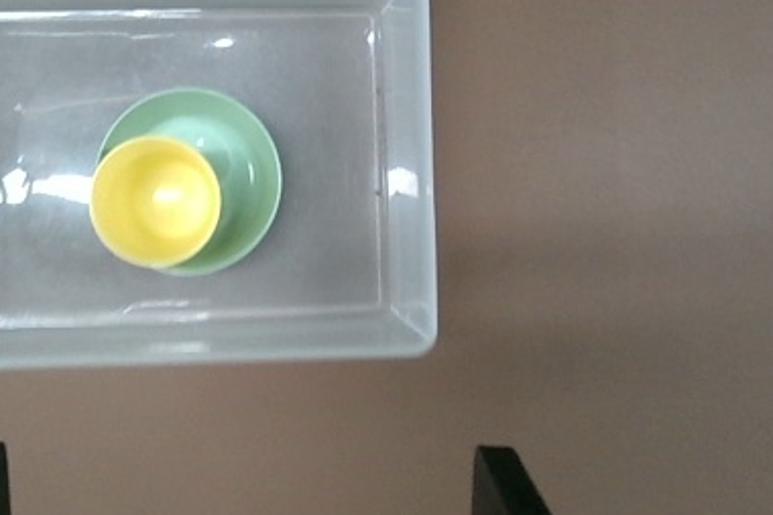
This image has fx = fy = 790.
[request] What's the distance to the cup at (157, 204) from the camera position? Tell me briefly.
[reply] That's 48.1 centimetres.
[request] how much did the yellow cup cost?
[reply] can't tell from a photo
[request] Exercise: find the lateral displacement from the fingertips to the box at (143, 340). Tell me briefly.
[reply] Probably 8.3 centimetres left.
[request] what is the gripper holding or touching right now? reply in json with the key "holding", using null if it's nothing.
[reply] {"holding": null}
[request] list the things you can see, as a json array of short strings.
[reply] ["yellow cup", "green plate", "clear plastic tray", "brown surface", "black gripper fingers"]
[request] How far is the cup at (157, 204) displaced vertically from the end effector's aim, in the end effector frame? Tell me briefly.
[reply] About 2.9 centimetres up.
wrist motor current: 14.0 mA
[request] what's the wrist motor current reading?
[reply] the wrist motor current is 14.0 mA.
